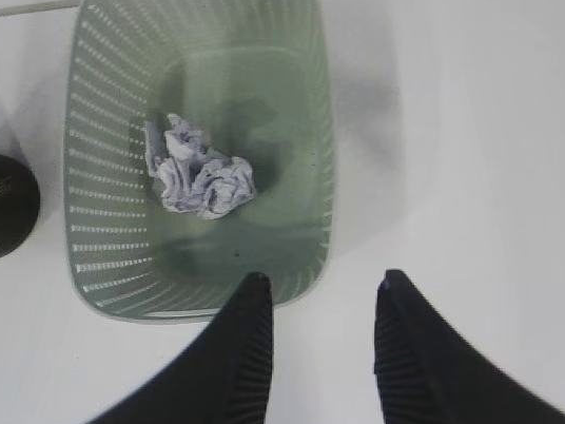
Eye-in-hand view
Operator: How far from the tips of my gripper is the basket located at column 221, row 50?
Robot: 30.7 cm
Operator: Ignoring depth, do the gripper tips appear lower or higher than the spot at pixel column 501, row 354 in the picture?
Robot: higher
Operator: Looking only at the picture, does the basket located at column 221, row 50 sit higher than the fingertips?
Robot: yes
